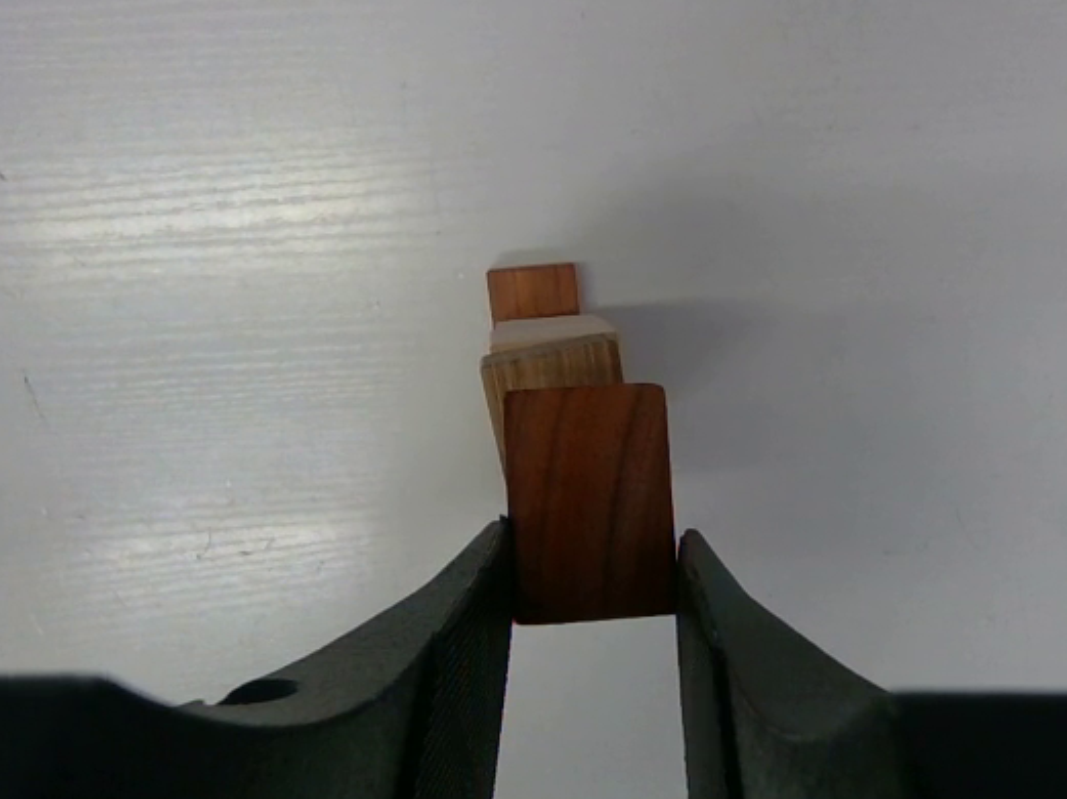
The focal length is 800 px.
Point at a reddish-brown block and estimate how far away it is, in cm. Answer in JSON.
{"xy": [586, 472], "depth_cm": 15.5}
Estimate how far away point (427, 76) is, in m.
0.26
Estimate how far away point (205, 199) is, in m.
0.26
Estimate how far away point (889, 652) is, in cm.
34.6
